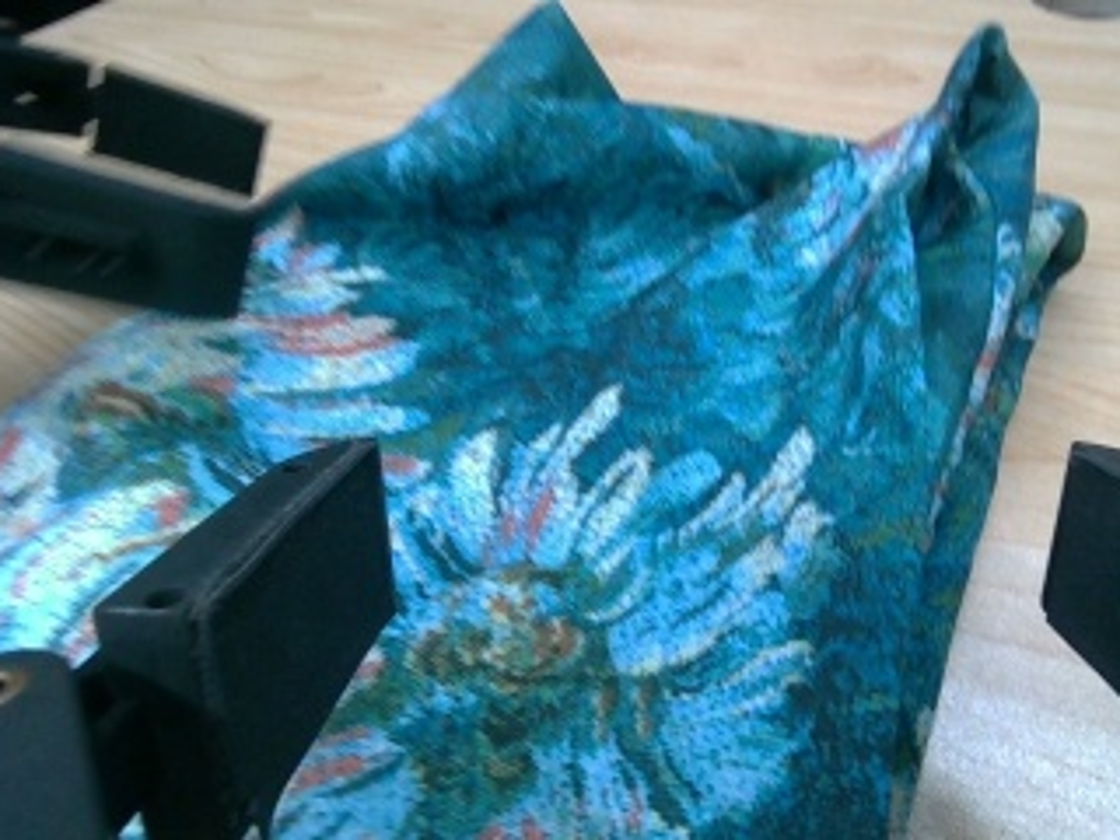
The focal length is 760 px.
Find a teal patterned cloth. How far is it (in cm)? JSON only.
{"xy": [663, 323], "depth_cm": 16.3}
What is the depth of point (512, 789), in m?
0.103
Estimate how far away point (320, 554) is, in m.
0.076
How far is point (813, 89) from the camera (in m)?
0.279
